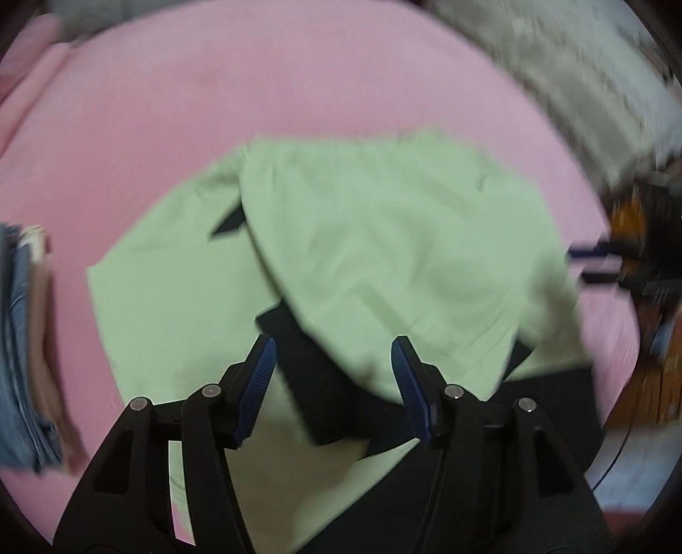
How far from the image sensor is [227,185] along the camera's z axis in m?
0.223

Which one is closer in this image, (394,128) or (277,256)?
(277,256)

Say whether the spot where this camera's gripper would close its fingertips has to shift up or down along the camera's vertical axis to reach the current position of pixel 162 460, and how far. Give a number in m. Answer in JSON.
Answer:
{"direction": "down", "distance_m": 0.023}

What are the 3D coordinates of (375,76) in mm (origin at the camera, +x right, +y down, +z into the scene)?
(66, -343, 352)

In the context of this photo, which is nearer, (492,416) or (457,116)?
(492,416)

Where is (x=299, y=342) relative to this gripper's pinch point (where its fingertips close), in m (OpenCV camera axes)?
(-0.028, 0.014, 0.058)

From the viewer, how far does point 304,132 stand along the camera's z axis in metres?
0.262

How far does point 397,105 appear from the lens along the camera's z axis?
32.5 cm

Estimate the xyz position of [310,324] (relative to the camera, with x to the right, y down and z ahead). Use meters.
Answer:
(-0.019, 0.035, 0.188)

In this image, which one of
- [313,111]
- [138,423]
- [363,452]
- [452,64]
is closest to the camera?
[138,423]

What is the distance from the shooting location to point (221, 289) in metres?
0.190

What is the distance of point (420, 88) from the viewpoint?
37.5 cm

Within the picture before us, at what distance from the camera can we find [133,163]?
20.7 centimetres

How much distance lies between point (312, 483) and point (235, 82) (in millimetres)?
470

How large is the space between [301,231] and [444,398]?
168mm

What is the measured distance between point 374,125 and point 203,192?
219 mm

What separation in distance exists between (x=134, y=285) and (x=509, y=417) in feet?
0.831

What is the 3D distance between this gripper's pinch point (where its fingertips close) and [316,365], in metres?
0.064

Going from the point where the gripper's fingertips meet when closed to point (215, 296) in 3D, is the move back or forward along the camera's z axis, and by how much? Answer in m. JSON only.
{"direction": "forward", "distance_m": 0.056}

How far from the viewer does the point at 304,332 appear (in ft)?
0.626

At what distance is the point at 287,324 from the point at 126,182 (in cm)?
23.1

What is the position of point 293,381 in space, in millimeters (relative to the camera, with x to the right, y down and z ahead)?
(-32, 76, 179)

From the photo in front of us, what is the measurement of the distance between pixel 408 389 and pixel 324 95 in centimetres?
35.8

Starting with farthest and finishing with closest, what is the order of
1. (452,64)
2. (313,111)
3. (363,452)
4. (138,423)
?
(452,64) > (313,111) > (363,452) > (138,423)

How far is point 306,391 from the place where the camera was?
0.584ft

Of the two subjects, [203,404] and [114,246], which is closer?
[203,404]

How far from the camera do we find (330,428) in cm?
17.1
